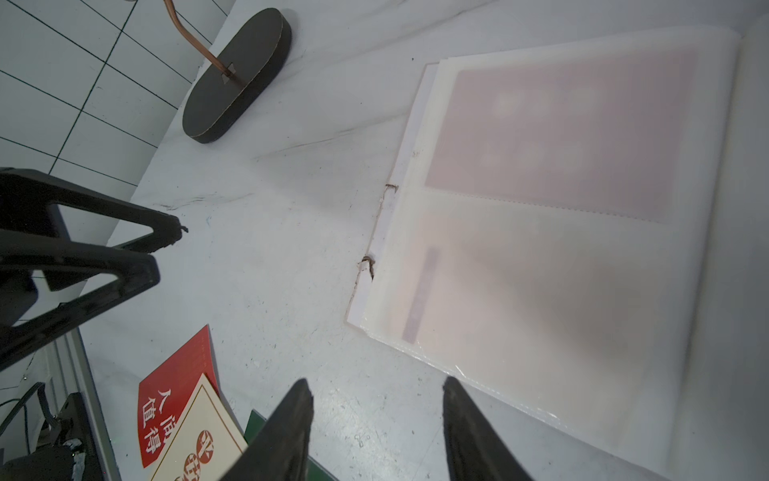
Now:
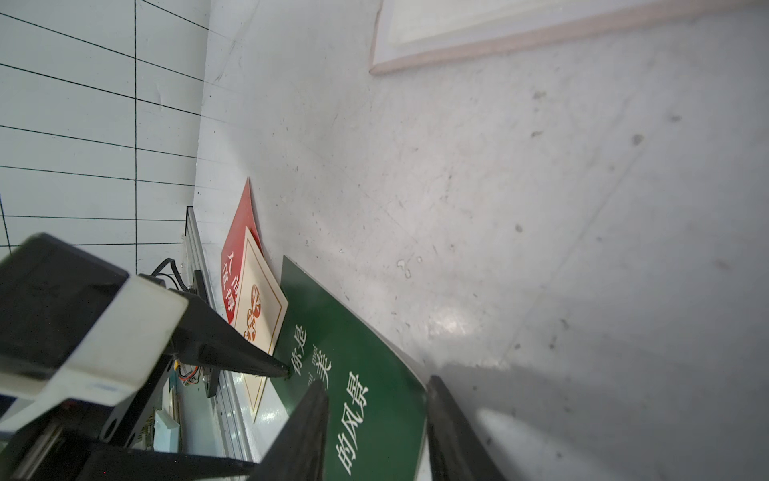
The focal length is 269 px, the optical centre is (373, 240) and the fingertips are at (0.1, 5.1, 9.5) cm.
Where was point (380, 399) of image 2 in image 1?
out of view
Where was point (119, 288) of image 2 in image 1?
out of view
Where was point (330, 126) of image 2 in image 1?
[310, 333]
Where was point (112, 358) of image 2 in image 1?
out of view
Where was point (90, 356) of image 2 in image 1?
out of view
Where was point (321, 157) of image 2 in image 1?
[300, 349]
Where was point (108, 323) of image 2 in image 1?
out of view
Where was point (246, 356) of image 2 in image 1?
out of view
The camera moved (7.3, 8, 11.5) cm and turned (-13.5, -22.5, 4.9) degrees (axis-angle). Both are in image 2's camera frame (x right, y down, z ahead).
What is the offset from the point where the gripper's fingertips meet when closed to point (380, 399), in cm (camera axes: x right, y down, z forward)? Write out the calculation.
In image 1: out of view, so can't triangulate
Depth: about 11.8 cm
Right of the camera: about 0.3 cm
Down from the camera: about 6.5 cm
From the fingertips = (right, down, depth) - fingertips = (0.3, 6.5, 11.8) - (0.1, 5.1, 9.5) = (0.2, 1.4, 2.3) cm
Between the fingers? no
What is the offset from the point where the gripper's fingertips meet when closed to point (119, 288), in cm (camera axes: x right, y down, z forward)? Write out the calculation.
In image 1: out of view, so can't triangulate
Depth: about 8.6 cm
Right of the camera = (x - centre x) * depth / focal length = (119 - 373) * 8.6 / 269 = -8.1 cm
Down from the camera = (y - centre y) * depth / focal length = (288 - 240) * 8.6 / 269 = 1.5 cm
From the fingertips = (right, down, depth) - fingertips = (-8.1, 1.5, 8.6) - (0.1, 5.1, 9.5) = (-8.2, -3.6, -0.9) cm
Between the fingers? no
